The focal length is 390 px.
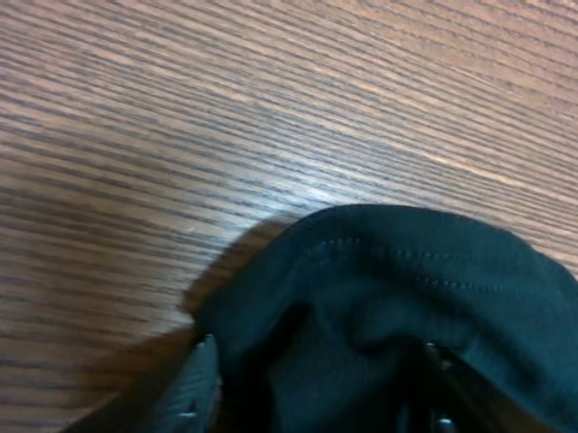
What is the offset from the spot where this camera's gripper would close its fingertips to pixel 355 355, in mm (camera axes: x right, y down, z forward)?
(11, 3, 8)

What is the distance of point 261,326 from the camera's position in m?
0.101

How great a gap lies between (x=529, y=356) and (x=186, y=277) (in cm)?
10.6

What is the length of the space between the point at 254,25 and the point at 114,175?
2.45 inches

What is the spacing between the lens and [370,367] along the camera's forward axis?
0.332 feet

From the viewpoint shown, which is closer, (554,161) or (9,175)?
(9,175)

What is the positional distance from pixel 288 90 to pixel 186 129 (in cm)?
3.4

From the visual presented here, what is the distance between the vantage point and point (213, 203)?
111 millimetres

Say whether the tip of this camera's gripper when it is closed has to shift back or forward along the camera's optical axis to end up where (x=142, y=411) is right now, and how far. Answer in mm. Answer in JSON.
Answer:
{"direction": "back", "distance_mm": 34}

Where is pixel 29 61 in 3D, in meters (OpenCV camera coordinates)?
(-0.066, -0.040, 0.105)

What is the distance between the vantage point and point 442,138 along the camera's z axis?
5.32 inches

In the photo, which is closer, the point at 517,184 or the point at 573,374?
the point at 573,374

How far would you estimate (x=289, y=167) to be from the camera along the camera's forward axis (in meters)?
0.119

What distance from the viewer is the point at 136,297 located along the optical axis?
103 millimetres

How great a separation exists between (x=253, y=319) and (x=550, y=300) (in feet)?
0.328

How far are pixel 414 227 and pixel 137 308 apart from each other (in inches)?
3.13

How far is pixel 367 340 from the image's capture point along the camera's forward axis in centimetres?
10.5

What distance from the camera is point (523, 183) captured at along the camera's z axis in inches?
5.58

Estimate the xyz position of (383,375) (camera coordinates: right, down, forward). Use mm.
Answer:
(25, 42, 100)

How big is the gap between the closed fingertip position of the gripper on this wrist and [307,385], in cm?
1.0

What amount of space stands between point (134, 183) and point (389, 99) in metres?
0.085

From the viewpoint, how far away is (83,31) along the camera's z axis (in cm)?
11.0

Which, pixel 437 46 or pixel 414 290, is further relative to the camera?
pixel 437 46

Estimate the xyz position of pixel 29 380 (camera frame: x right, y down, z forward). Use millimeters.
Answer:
(-60, 38, 95)

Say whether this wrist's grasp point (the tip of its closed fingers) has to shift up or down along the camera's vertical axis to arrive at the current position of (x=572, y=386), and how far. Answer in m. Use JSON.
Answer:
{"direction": "down", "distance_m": 0.021}
